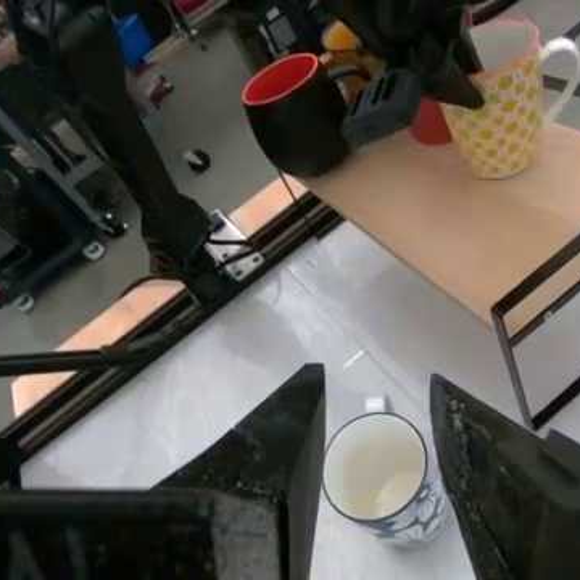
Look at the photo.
Prompt: which way does the blue-and-white floral mug at column 384, row 482 need to move to get to the yellow spotted mug at column 498, row 131? left or right?
[A] left
[B] right
Response: [B] right

Prompt: Relative to the blue-and-white floral mug at column 384, row 482, is the yellow spotted mug at column 498, row 131 up or down in the image?
[A] up
[B] down
Response: [A] up

